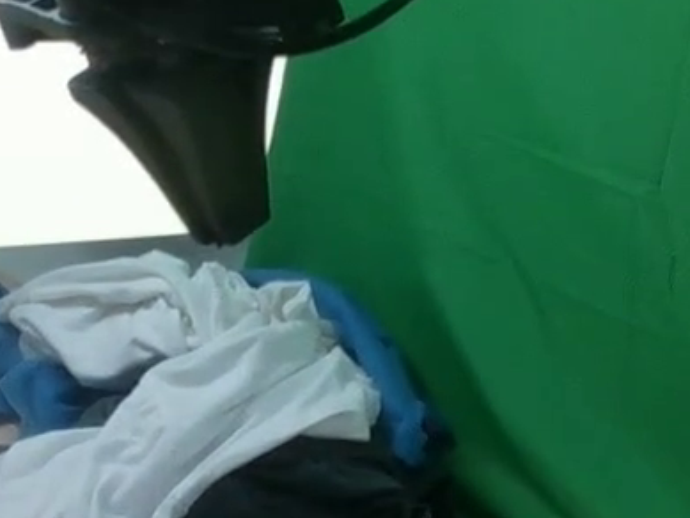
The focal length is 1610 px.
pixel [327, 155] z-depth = 103.2 centimetres
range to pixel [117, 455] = 84.9 centimetres
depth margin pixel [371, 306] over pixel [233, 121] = 47.8 centimetres
